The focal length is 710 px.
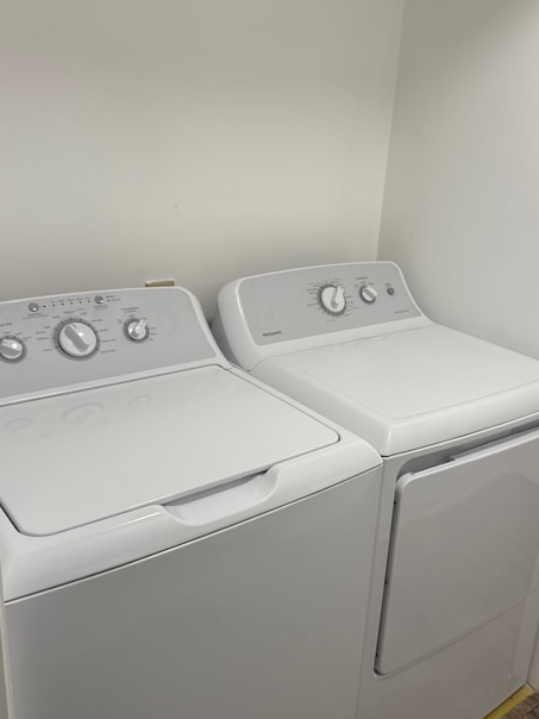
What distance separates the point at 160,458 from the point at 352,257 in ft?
3.52

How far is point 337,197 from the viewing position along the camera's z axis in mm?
1915

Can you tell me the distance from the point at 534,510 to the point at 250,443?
2.46ft

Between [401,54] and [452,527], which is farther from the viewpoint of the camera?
[401,54]

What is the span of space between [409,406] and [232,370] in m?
0.39

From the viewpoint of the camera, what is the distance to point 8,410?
1.28 metres

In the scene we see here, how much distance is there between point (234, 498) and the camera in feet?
3.51

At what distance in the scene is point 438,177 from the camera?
1824 mm

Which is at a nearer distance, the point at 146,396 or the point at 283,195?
the point at 146,396

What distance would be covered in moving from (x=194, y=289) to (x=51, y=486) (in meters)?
0.80

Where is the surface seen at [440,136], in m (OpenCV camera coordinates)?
(0.44, -0.57, 1.80)

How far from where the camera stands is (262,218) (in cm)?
180

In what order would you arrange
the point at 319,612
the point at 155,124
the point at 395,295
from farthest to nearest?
1. the point at 395,295
2. the point at 155,124
3. the point at 319,612

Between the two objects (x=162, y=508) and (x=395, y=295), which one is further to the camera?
(x=395, y=295)

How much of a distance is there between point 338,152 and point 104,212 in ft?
2.19

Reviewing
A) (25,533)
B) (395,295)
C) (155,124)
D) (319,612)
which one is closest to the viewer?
(25,533)

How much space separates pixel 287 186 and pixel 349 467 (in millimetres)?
898

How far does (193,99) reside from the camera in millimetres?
1594

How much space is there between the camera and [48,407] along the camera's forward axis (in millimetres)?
1300

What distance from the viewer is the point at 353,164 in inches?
75.4

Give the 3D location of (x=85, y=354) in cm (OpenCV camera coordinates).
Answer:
(-36, -1, 140)

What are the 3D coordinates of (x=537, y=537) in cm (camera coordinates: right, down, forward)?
(62, 41, 162)

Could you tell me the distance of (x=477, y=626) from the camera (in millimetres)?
1576
